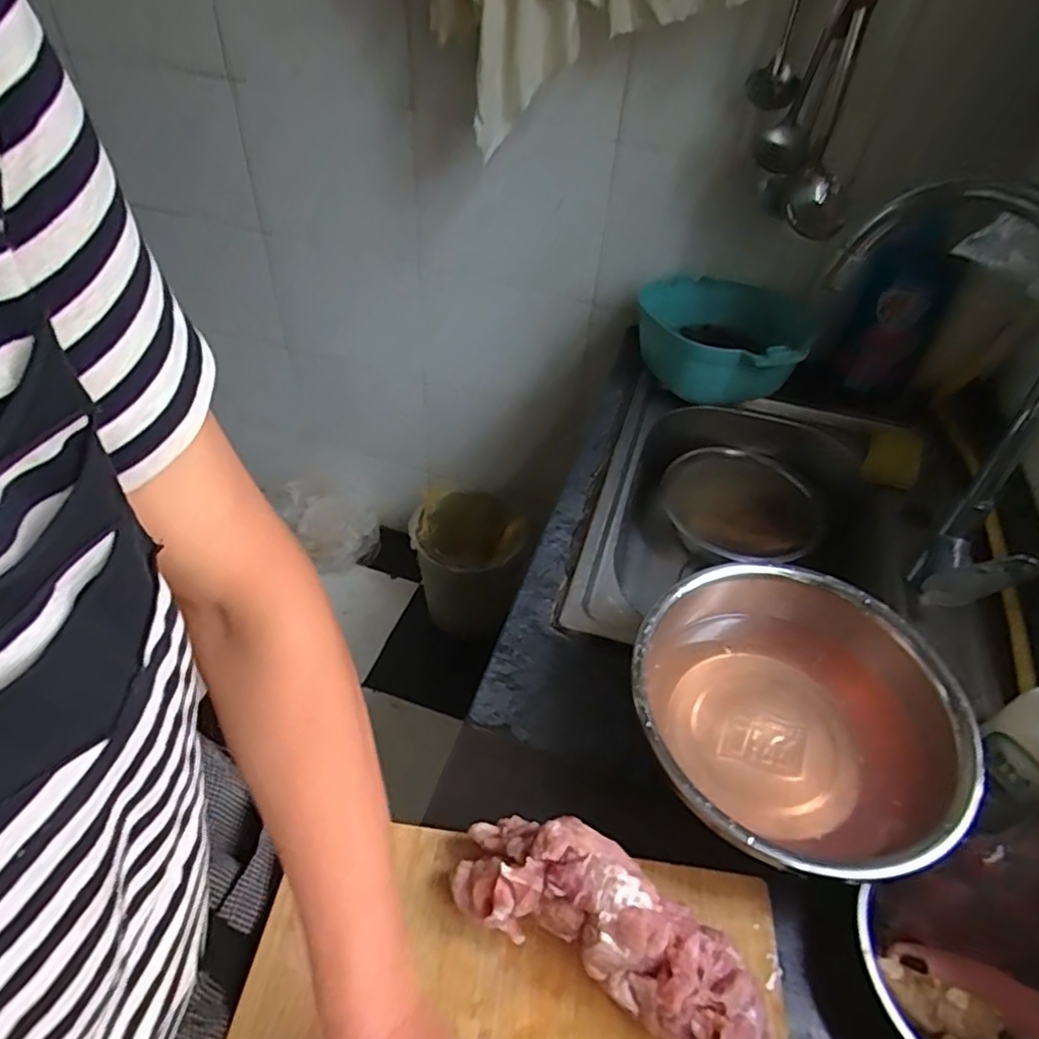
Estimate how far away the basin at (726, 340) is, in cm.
92.5
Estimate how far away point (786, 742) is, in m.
0.456
